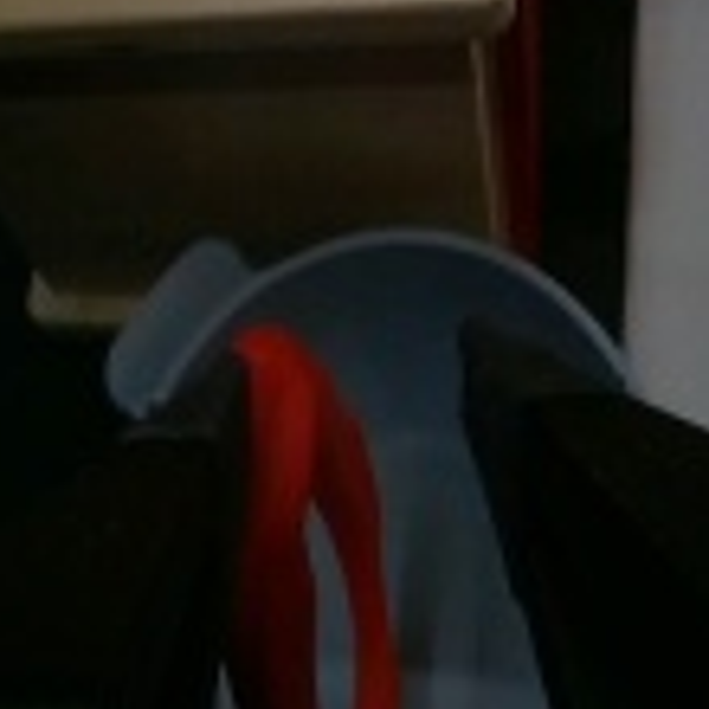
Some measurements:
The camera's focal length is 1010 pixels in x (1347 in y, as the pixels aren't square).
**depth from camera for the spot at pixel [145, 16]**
The camera is 20.1cm from the spot at pixel [145, 16].

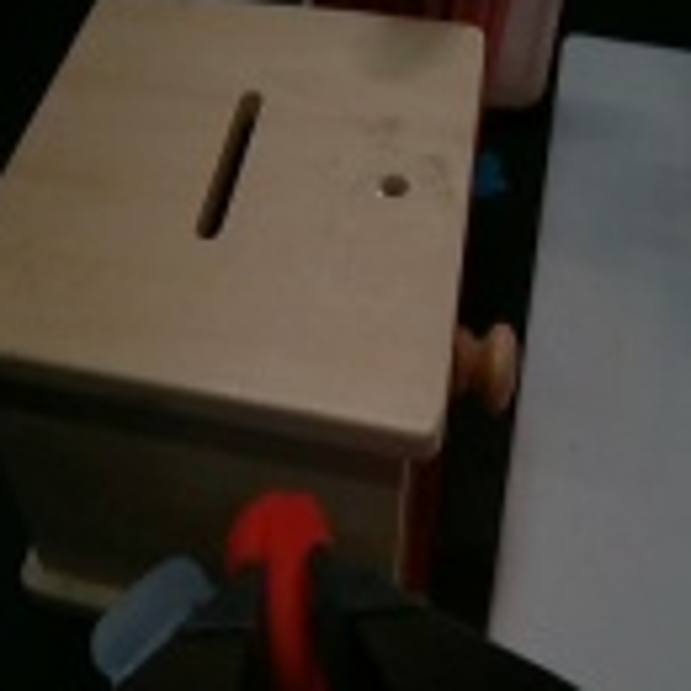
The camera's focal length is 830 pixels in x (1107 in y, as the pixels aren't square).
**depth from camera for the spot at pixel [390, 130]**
The camera is 28.3cm from the spot at pixel [390, 130].

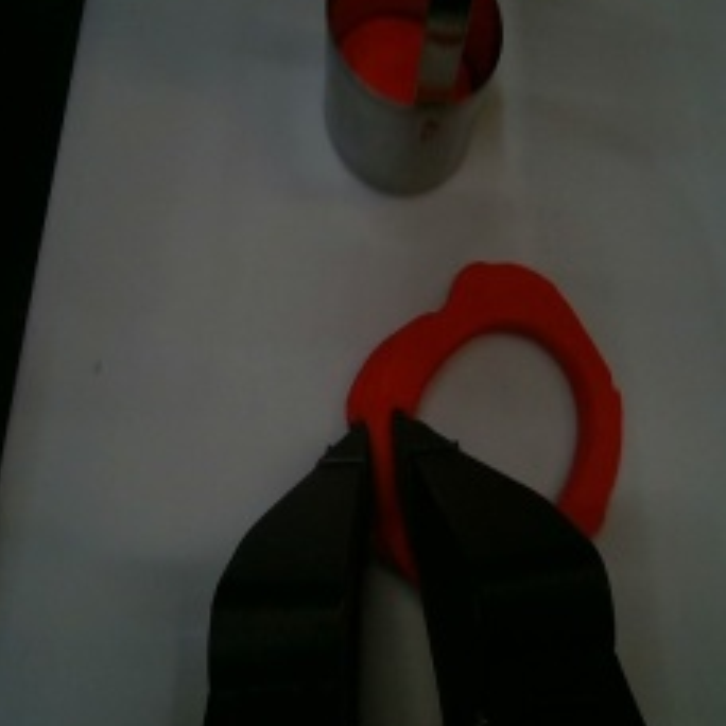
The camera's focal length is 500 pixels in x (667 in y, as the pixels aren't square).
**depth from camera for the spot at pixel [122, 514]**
The camera is 13.0cm from the spot at pixel [122, 514].

